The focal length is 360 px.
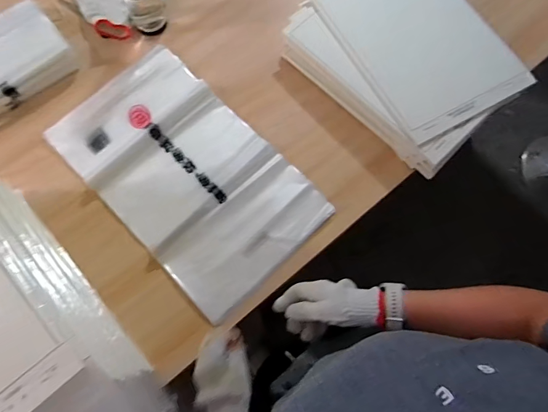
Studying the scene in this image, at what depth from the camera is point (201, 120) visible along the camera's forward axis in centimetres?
68.1

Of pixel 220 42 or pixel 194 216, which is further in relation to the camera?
pixel 220 42

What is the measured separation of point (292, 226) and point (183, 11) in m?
0.574

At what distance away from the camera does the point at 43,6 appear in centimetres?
76.0

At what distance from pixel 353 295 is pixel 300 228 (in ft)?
0.586

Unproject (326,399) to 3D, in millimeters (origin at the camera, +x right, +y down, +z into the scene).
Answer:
(42, 157, 293)

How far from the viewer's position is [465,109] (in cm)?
63.3

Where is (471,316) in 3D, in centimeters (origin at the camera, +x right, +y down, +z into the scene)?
(23.7, 13.2, 43.5)

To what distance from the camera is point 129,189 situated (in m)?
0.643

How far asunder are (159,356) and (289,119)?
1.567 feet

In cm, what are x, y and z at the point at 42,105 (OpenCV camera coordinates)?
(-44.6, -19.2, 69.5)

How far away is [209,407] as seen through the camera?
0.468 metres

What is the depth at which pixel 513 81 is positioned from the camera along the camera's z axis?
64.4 centimetres

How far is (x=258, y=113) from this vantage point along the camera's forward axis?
711 millimetres

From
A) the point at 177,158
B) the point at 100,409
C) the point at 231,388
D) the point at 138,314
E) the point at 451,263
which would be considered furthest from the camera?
the point at 451,263

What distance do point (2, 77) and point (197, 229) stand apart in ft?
1.523

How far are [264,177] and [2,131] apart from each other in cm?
49.4

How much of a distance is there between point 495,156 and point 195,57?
49.38 inches

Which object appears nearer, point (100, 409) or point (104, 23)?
point (100, 409)

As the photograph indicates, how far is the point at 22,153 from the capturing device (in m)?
0.677

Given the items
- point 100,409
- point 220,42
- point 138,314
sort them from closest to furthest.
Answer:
point 100,409 → point 138,314 → point 220,42

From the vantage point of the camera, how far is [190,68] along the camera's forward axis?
0.724 meters

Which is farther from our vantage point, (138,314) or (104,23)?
(104,23)
